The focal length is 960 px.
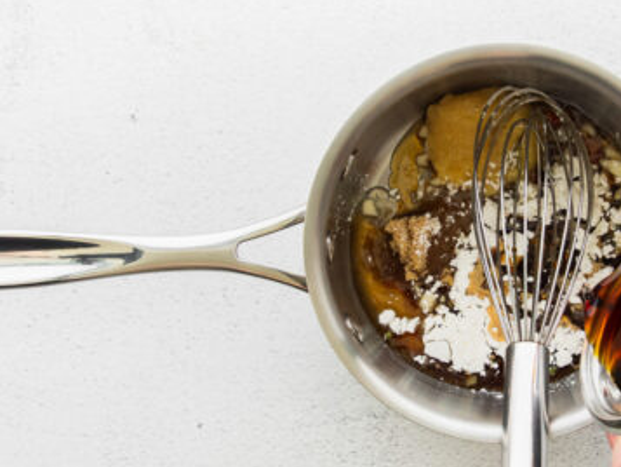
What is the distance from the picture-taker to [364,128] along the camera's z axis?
54 centimetres

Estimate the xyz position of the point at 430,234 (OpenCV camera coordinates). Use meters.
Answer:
(0.07, 0.00, 0.59)

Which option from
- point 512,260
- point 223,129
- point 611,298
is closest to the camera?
point 611,298

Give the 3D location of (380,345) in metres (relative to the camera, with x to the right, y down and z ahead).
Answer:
(0.04, 0.07, 0.58)

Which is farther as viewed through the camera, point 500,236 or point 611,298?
point 500,236

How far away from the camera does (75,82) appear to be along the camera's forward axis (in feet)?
2.25

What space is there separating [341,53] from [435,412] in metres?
0.25

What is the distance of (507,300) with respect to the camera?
572 mm

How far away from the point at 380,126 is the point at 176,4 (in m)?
0.19

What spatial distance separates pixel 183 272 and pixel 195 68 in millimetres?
138

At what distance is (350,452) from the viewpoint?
631mm

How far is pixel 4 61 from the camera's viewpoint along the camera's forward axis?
2.28ft

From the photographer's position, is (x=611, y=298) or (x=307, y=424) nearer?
(x=611, y=298)

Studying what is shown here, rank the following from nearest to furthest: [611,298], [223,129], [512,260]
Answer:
[611,298] < [512,260] < [223,129]

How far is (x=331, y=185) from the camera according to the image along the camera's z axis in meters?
0.54

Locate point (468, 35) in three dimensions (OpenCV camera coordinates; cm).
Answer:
(11, -13, 63)

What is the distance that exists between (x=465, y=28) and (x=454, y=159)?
10cm

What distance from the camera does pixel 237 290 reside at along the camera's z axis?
65 cm

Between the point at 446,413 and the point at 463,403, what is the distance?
0.02 meters

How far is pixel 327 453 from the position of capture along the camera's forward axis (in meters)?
0.63

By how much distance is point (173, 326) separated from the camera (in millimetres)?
660

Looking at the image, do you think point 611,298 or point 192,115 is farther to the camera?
point 192,115

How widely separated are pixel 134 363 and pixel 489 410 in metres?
0.25
